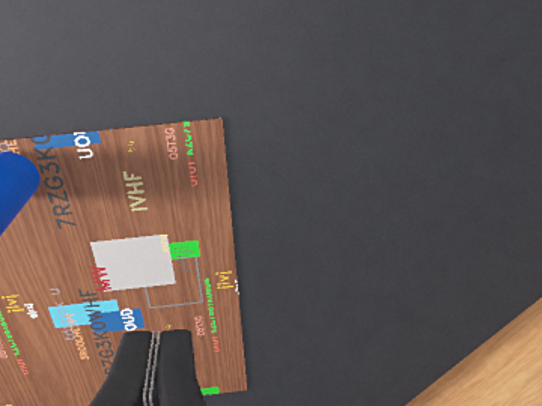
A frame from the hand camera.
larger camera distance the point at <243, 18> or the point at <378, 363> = point at <378, 363>
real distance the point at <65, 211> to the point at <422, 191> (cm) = 25.3
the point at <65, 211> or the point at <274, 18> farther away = point at <65, 211>
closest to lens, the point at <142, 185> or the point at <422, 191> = point at <142, 185>
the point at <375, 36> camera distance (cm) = 23.2
